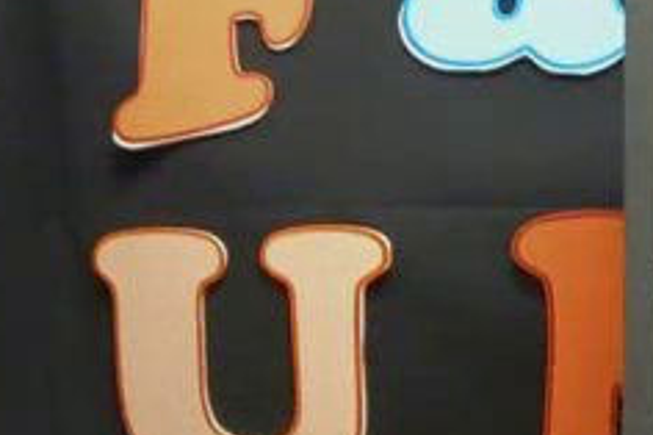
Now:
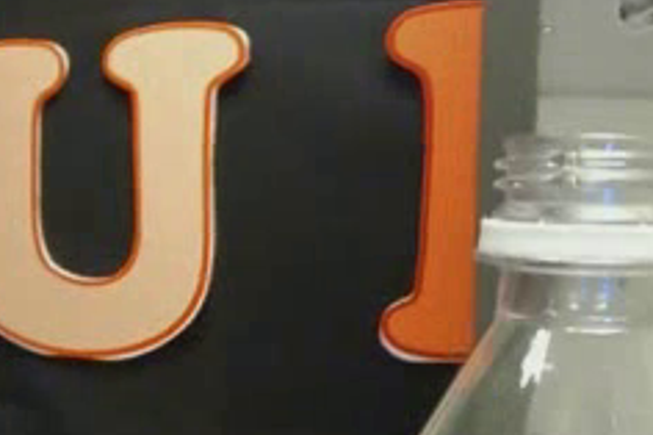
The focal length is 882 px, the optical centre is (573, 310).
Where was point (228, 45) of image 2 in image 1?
[372, 248]
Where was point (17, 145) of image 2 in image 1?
[183, 325]
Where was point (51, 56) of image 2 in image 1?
[210, 247]
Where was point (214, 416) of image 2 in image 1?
out of view
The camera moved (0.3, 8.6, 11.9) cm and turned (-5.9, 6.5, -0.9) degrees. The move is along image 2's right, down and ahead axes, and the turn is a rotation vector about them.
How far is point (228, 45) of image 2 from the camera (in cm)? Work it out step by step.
In image 1: (372, 248)
Lens distortion: too large to triangulate
Depth ≈ 64.4 cm
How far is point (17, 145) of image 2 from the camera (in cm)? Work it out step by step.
In image 1: (183, 325)
Lens distortion: too large to triangulate
Depth ≈ 65.1 cm
